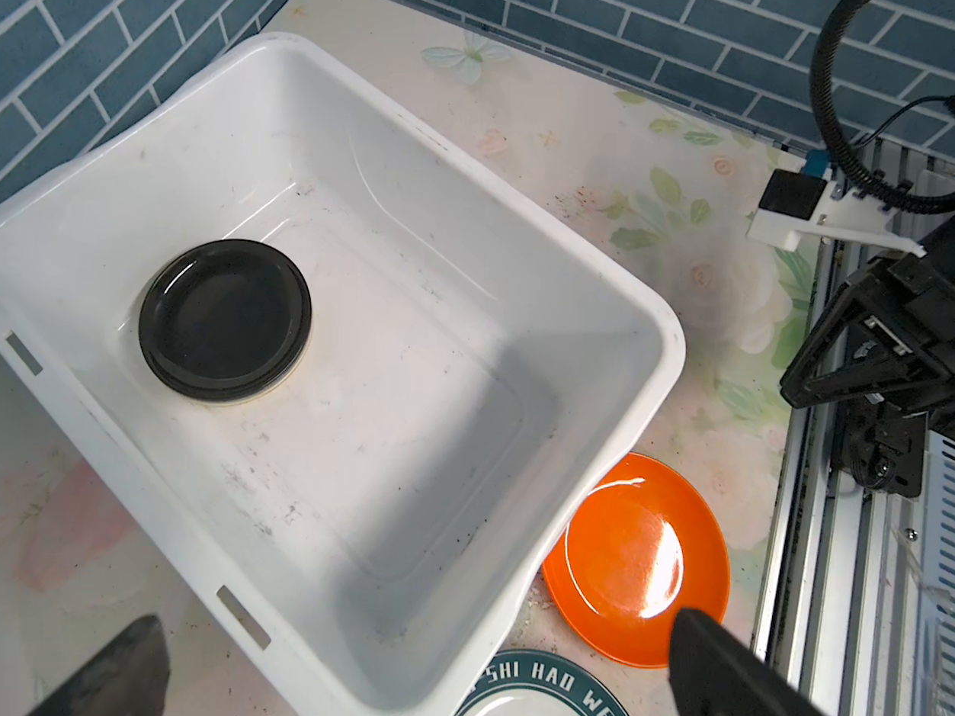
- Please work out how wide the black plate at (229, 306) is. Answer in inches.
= 5.8
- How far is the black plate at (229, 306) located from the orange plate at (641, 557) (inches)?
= 16.1
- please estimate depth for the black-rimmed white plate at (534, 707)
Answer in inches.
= 14.7
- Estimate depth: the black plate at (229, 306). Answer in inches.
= 18.6
